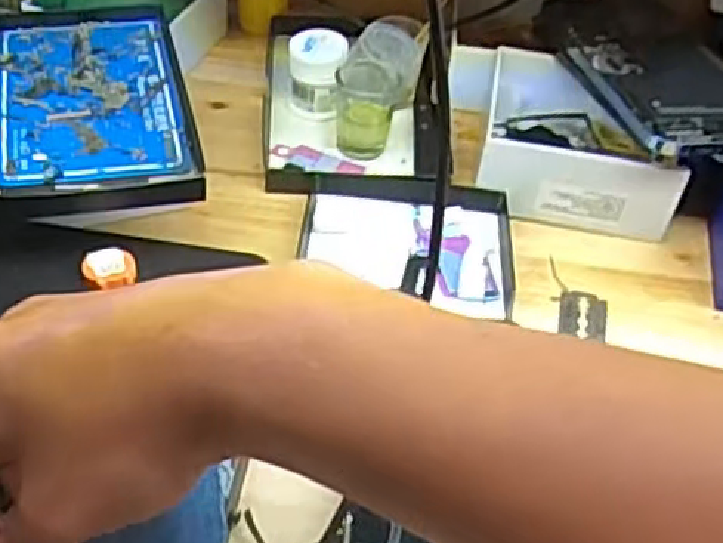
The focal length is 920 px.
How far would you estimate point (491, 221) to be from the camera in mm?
487

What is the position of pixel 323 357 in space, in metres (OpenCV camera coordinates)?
(-0.009, 0.019, 0.204)

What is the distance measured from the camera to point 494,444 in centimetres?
18.7

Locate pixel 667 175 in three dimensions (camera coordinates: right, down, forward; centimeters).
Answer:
(15.0, -4.7, 46.8)

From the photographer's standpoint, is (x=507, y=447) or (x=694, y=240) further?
(x=694, y=240)

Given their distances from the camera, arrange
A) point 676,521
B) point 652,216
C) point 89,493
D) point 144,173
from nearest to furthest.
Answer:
1. point 676,521
2. point 89,493
3. point 144,173
4. point 652,216

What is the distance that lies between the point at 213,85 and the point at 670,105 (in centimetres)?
26.3

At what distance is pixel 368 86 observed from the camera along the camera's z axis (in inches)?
19.54

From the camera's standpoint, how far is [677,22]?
555 millimetres

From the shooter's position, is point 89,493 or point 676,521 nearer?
point 676,521

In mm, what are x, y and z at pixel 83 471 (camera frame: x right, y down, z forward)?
(-69, 50, 225)

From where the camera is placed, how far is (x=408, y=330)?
0.684 feet

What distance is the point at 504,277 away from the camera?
459mm

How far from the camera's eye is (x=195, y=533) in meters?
0.313

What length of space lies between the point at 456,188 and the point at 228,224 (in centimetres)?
12.3

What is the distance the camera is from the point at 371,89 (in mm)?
497

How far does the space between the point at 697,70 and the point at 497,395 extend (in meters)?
0.371

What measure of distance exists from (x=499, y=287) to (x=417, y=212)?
0.065 metres

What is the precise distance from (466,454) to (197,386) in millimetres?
64

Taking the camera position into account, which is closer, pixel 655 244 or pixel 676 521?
pixel 676 521

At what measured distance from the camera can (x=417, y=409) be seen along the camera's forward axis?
0.637ft

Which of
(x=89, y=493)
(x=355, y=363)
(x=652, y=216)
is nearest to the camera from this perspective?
(x=355, y=363)

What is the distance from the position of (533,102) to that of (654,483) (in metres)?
0.399
